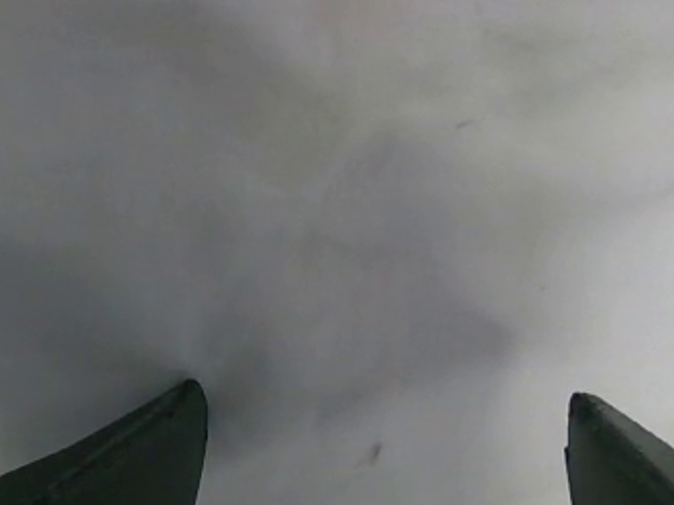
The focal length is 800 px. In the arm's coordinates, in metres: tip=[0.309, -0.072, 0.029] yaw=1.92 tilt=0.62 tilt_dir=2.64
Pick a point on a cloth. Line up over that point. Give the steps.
Cloth: pixel (406, 200)
Spot straight below the gripper: (343, 360)
Error right in the image ≈ 0.014 m
Error up in the image ≈ 0.032 m
Image right, in the arm's axes = (cos(yaw), sin(yaw)) = (cos(1.92), sin(1.92)) = (-0.342, 0.940)
Image up, in the arm's axes = (-sin(yaw), cos(yaw)) = (-0.940, -0.342)
Move = error right × image right + error up × image up = 0.014 × (-0.342, 0.940) + 0.032 × (-0.940, -0.342) = (-0.035, 0.002) m
New position = tip + move = (0.309, -0.072) + (-0.035, 0.002) = (0.274, -0.070) m
Length of the move = √((-0.035)² + 0.002²) = 0.035 m
Already lined up (within 0.02 m)? 0.035 ≥ 0.02, so no
